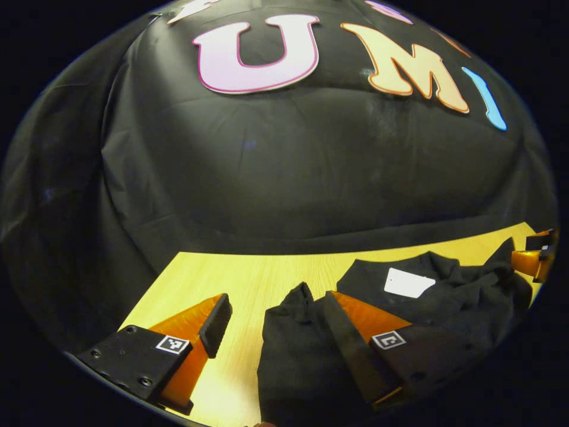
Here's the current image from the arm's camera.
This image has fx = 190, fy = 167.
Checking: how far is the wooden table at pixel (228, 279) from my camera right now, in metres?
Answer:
Close to 0.287 m.
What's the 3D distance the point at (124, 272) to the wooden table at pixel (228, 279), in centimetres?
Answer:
My estimate is 41.8 cm.
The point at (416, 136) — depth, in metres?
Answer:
It's about 0.297 m away.
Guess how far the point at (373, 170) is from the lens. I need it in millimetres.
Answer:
Maybe 336 mm.
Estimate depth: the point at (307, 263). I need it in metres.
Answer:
Looks like 0.316 m.
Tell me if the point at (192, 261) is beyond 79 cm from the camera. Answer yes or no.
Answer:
No.
